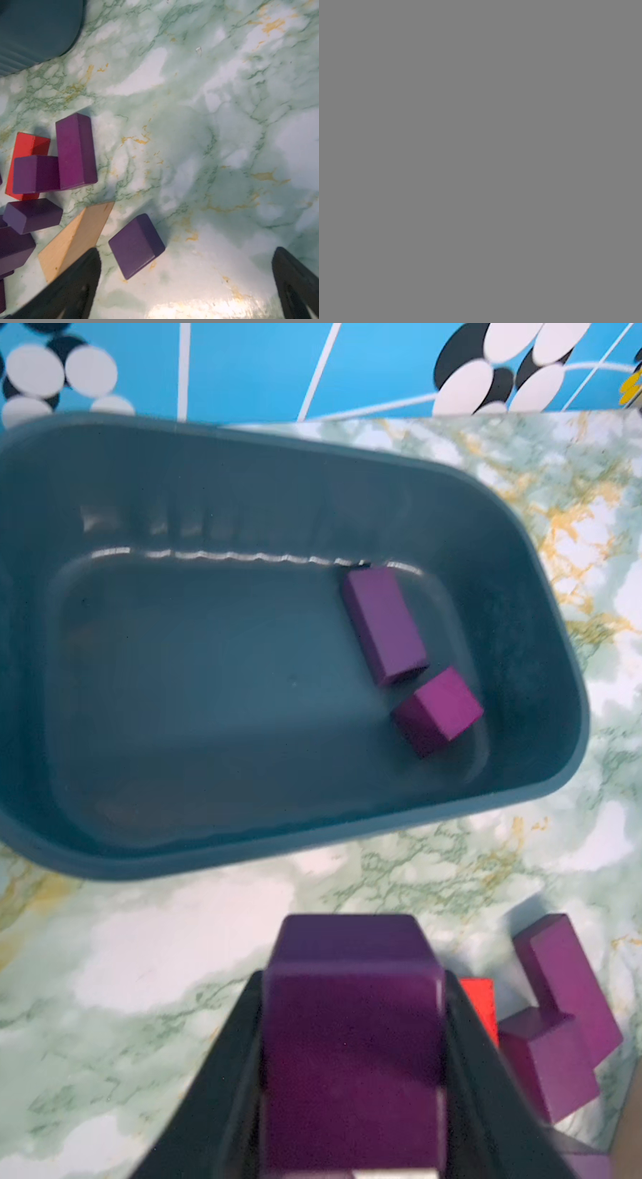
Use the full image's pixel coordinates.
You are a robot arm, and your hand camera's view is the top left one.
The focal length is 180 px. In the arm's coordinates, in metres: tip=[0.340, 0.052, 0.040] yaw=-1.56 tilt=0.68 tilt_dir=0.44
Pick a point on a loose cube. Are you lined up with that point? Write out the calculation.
Loose cube: at (136, 246)
Spot straight below the gripper: (197, 239)
Offset right in the image ≈ -0.040 m
Offset up in the image ≈ -0.004 m
Image right, in the arm's axes = (cos(yaw), sin(yaw)) = (cos(-1.56), sin(-1.56)) = (0.011, -1.000)
Image up, in the arm's axes = (-sin(yaw), cos(yaw)) = (1.000, 0.011)
Move = offset right × image right + offset up × image up = -0.040 × (0.011, -1.000) + (-0.004) × (1.000, 0.011) = (-0.004, 0.040) m
Goal = tip + move = (0.340, 0.052) + (-0.004, 0.040) = (0.336, 0.092) m
Distance to move = √((-0.004)² + 0.040²) = 0.040 m
Lined up (within 0.02 m)? 0.040 ≥ 0.02, so no
